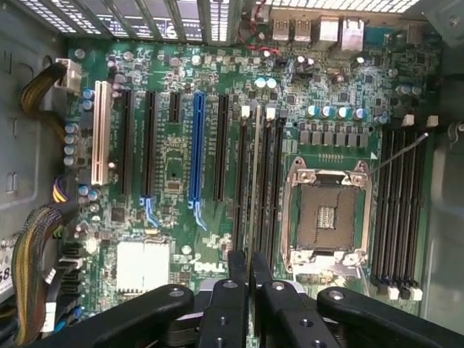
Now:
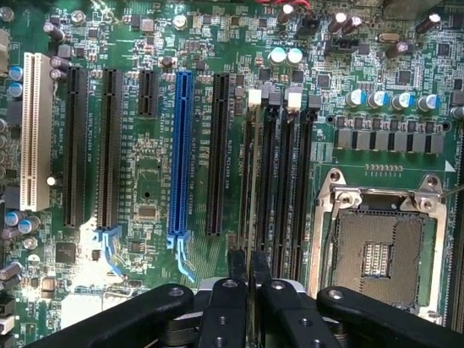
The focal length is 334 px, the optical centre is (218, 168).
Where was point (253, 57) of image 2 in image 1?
[244, 83]
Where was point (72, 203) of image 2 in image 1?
[124, 180]
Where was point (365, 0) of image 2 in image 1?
[317, 46]
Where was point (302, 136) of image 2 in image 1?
[277, 135]
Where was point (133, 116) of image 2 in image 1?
[165, 122]
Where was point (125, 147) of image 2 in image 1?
[159, 143]
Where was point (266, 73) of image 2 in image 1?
[253, 94]
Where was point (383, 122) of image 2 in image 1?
[330, 126]
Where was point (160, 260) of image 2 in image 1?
[182, 219]
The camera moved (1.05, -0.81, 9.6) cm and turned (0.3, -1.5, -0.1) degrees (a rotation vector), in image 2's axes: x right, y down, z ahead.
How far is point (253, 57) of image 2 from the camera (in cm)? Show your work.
In image 1: (244, 83)
Lens distortion: small
With the camera's turn undone = (244, 83) rotated by (-0.3, 1.5, 0.1) degrees = (253, 85)
Shift in y = 85 − 57 = 28 px
Pixels from centre = 85 − 168 = -83 px
Depth = (focal length × move down − pixels from centre × move ahead) ÷ shift = (334 × (-0.81) − (-83) × 9.6) ÷ 28 = (-270.54 − (-796.8)) ÷ 28 = 526.26 ÷ 28 = 18.8 cm
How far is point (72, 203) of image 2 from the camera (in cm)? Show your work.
In image 1: (124, 180)
Lens distortion: small
With the camera's turn undone = (124, 180) rotated by (-0.3, 1.5, 0.1) degrees = (133, 182)
Shift in x = 133 − 72 = 61 px
Pixels from centre = 133 − 218 = -85 px
Depth = (focal length × move right − pixels from centre × move ahead) ÷ shift = (334 × 1.05 − (-85) × 9.6) ÷ 61 = (350.7 − (-816)) ÷ 61 = 1166.7 ÷ 61 = 19.1 cm
